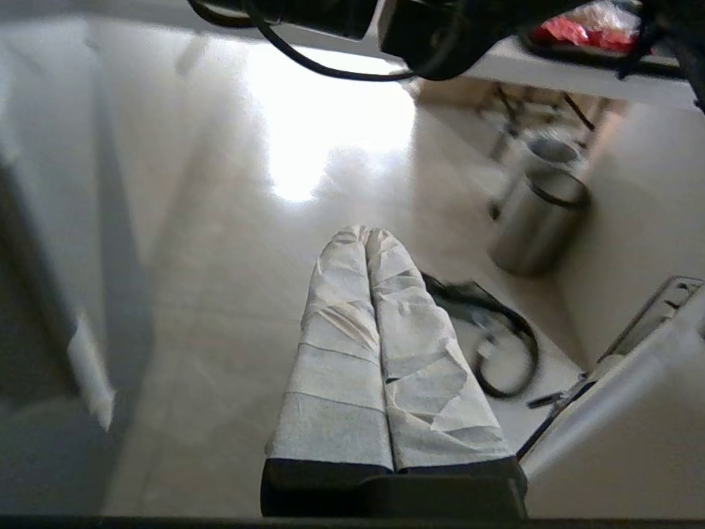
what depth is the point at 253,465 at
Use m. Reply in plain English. I'd say 1.0 m.
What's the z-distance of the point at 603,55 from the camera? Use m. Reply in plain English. 0.7 m, roughly.
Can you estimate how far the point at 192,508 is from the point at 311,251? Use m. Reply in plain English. 0.8 m
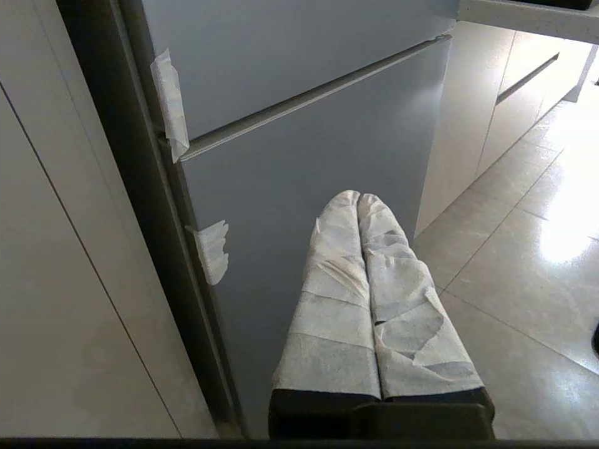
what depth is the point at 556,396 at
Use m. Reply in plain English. I'd say 1.0 m.
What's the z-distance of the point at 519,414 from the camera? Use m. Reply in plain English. 0.9 m, roughly.
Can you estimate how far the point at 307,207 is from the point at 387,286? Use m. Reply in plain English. 0.6 m
